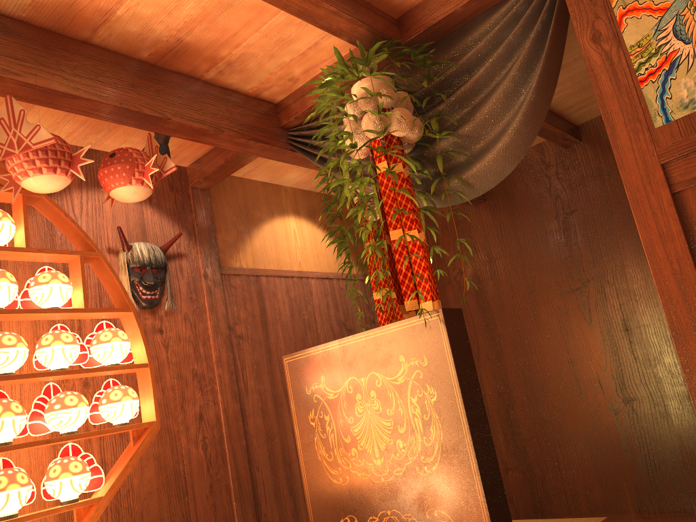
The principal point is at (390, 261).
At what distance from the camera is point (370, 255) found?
236 cm

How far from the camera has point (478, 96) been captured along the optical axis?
242 centimetres

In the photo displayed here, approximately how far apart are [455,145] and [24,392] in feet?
6.80

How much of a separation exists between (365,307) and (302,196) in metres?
0.92

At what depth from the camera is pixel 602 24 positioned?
79.0 inches

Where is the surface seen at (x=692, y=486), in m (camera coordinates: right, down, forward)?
(1.81, 1.34, 3.59)

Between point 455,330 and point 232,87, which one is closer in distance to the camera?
point 455,330

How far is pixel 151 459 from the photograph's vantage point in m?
2.85

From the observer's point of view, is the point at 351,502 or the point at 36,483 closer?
the point at 351,502

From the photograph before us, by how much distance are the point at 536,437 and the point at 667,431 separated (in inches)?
34.7

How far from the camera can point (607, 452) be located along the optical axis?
3.91m

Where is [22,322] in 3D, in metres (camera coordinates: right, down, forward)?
(-1.59, 0.27, 2.60)

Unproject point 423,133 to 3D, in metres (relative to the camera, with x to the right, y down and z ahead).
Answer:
(0.14, -0.53, 2.49)

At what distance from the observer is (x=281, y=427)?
137 inches

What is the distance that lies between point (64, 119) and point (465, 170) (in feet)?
6.17

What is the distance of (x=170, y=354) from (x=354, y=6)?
6.32 ft

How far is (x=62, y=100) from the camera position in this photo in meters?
2.23

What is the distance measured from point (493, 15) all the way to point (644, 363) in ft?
8.08

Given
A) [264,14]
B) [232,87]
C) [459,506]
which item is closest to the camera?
[459,506]

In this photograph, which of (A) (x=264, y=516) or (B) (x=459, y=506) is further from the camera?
(A) (x=264, y=516)

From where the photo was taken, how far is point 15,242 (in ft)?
7.09

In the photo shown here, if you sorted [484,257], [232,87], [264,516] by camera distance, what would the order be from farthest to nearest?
[484,257] > [264,516] > [232,87]

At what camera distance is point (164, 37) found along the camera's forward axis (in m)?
2.39
